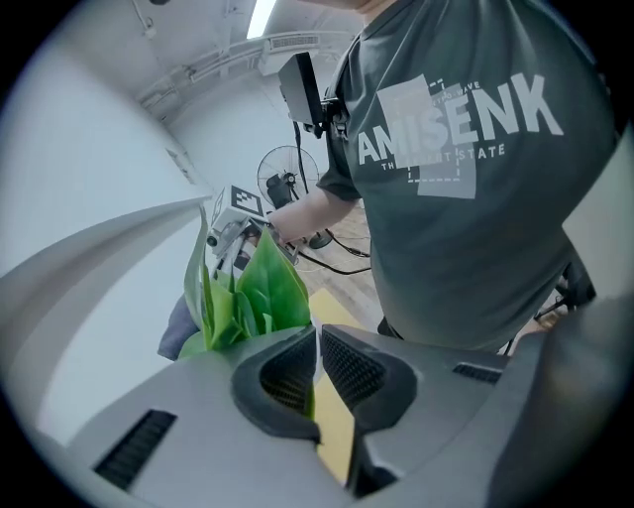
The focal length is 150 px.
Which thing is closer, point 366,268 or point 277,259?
point 277,259

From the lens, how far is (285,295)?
0.349ft

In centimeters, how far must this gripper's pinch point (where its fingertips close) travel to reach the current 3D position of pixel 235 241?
15.0

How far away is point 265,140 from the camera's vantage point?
6.796ft

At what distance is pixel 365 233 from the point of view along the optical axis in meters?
1.981

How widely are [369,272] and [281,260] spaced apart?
152.5 centimetres

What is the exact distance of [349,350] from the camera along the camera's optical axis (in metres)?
0.073

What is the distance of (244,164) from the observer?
6.946ft

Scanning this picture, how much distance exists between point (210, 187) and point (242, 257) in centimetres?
278.3

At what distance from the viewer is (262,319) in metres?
0.104

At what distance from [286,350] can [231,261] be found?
0.127 meters

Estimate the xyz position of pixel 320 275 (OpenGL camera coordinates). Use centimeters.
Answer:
(3.7, -27.2, -179.2)

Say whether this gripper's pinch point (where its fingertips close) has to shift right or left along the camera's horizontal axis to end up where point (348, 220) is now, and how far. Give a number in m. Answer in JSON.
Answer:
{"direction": "right", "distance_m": 0.495}

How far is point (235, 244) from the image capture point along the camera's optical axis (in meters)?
0.174

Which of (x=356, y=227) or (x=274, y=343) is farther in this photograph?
(x=356, y=227)

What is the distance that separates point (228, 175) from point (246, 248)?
268.8 centimetres

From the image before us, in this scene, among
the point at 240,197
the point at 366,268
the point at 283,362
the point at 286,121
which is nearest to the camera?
the point at 283,362

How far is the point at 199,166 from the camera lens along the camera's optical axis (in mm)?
1877

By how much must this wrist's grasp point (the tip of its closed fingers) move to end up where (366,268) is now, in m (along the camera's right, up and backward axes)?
(0.520, -0.115, -1.464)

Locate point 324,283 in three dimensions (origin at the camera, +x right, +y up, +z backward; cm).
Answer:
(7.9, -34.5, -167.1)

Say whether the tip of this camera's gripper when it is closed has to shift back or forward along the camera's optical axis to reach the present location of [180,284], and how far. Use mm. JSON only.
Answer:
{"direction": "forward", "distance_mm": 523}

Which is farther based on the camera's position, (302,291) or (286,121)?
(286,121)

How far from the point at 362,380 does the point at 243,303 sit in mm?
92

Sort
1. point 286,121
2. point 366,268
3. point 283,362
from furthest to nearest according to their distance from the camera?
point 286,121 > point 366,268 > point 283,362

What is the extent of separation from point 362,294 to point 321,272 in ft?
2.007

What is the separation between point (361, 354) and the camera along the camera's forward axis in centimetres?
6.4

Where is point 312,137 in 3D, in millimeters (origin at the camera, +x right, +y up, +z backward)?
(-87, 2065, -2282)
